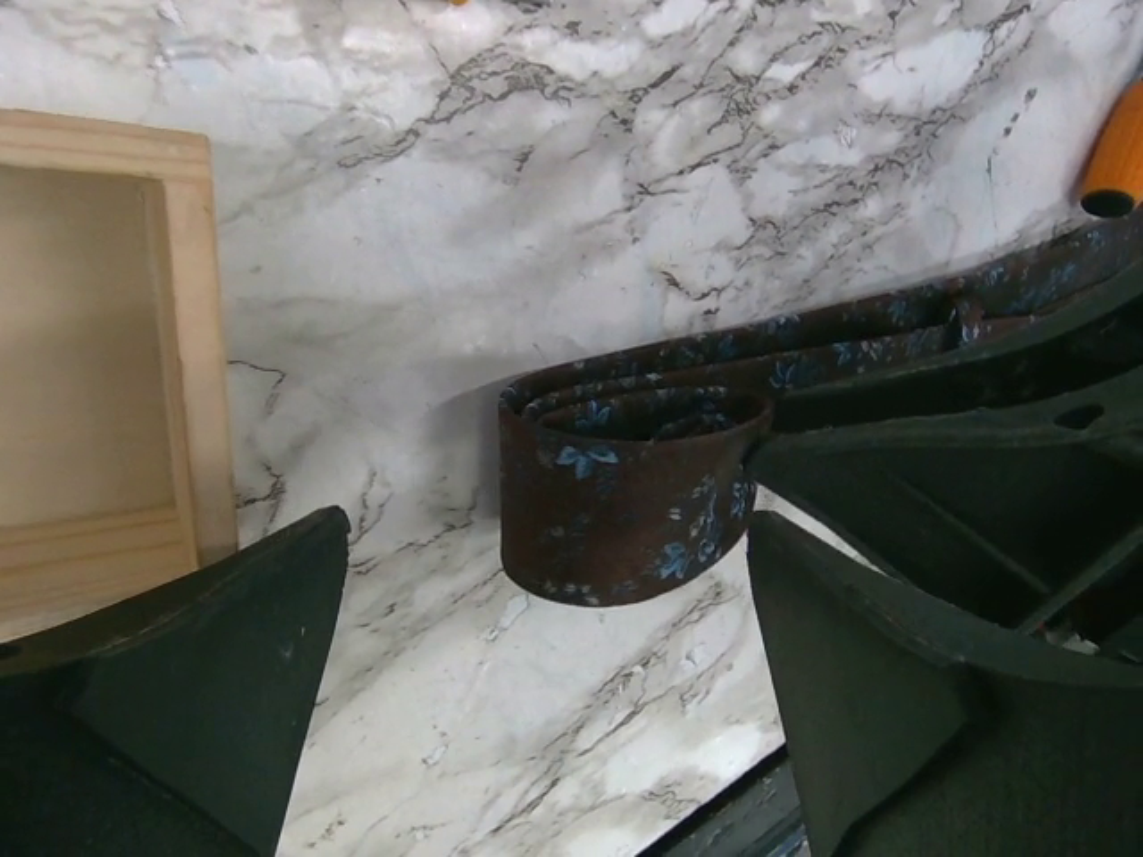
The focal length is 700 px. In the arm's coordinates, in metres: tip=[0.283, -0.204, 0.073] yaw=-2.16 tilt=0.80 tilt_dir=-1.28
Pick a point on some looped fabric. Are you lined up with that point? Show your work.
Looped fabric: at (625, 445)
Spot straight below the gripper: (437, 454)
Error right in the image ≈ 0.027 m
Error up in the image ≈ 0.011 m
Image right, in the arm's axes = (cos(yaw), sin(yaw)) = (cos(-2.16), sin(-2.16)) = (-0.556, -0.831)
Image up, in the arm's axes = (-sin(yaw), cos(yaw)) = (0.831, -0.556)
Move = error right * image right + error up * image up = 0.027 * (-0.556, -0.831) + 0.011 * (0.831, -0.556) = (-0.006, -0.029) m
New position = tip + move = (0.283, -0.204) + (-0.006, -0.029) = (0.277, -0.233) m
Distance to move = sqrt((-0.006)^2 + (-0.029)^2) = 0.030 m
Lined up (within 0.02 m)? 0.030 >= 0.02, so no
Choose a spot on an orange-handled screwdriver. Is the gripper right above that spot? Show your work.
Orange-handled screwdriver: at (1113, 183)
Spot straight below the gripper: (437, 454)
Error right in the image ≈ 0.348 m
Error up in the image ≈ 0.084 m
Image right, in the arm's axes = (cos(yaw), sin(yaw)) = (cos(-2.16), sin(-2.16)) = (-0.556, -0.831)
Image up, in the arm's axes = (-sin(yaw), cos(yaw)) = (0.831, -0.556)
Move = error right * image right + error up * image up = 0.348 * (-0.556, -0.831) + 0.084 * (0.831, -0.556) = (-0.124, -0.336) m
New position = tip + move = (0.283, -0.204) + (-0.124, -0.336) = (0.159, -0.540) m
Distance to move = sqrt((-0.124)^2 + (-0.336)^2) = 0.358 m
Lined up (within 0.02 m)? 0.358 >= 0.02, so no
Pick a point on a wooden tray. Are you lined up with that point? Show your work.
Wooden tray: at (116, 481)
Spot straight below the gripper: (437, 454)
Error right in the image ≈ -0.076 m
Error up in the image ≈ 0.007 m, after correcting for the viewing angle (in raw pixels, the point is below the landing spot)
Image right, in the arm's axes = (cos(yaw), sin(yaw)) = (cos(-2.16), sin(-2.16)) = (-0.556, -0.831)
Image up, in the arm's axes = (-sin(yaw), cos(yaw)) = (0.831, -0.556)
Move = error right * image right + error up * image up = -0.076 * (-0.556, -0.831) + 0.007 * (0.831, -0.556) = (0.048, 0.059) m
New position = tip + move = (0.283, -0.204) + (0.048, 0.059) = (0.331, -0.145) m
Distance to move = sqrt(0.048^2 + 0.059^2) = 0.076 m
Lined up (within 0.02 m)? 0.076 >= 0.02, so no
